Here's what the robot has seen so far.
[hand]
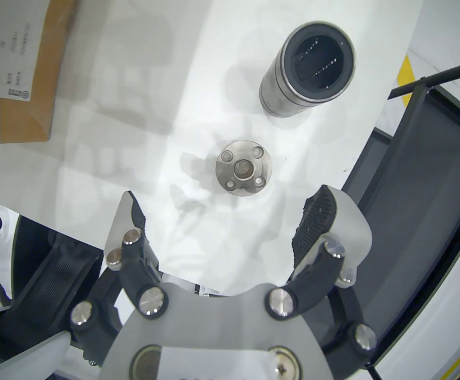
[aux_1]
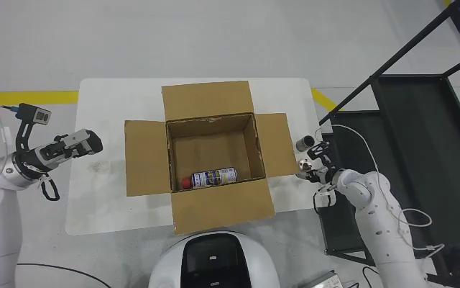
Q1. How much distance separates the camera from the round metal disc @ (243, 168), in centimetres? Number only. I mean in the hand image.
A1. 16.6

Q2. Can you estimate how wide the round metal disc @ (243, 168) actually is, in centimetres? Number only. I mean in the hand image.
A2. 5.5

